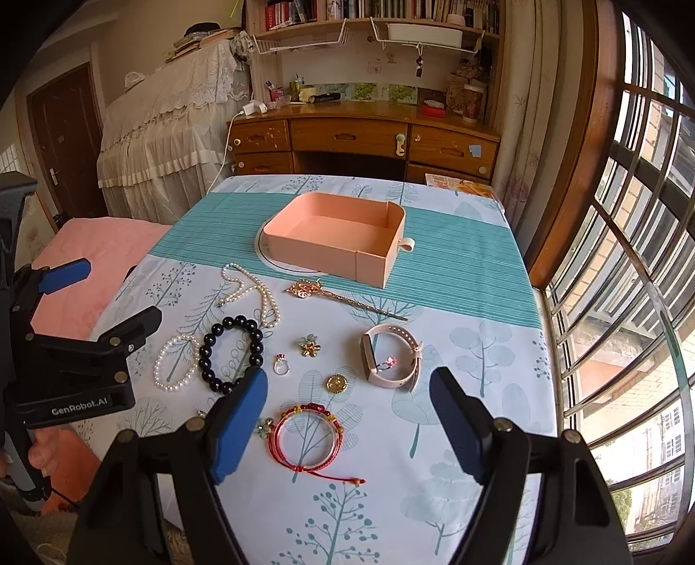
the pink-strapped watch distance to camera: 234 millimeters.
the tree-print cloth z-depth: 324 millimeters.
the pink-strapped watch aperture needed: 58 millimeters.
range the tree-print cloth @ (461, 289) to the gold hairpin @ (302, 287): 204 millimeters.
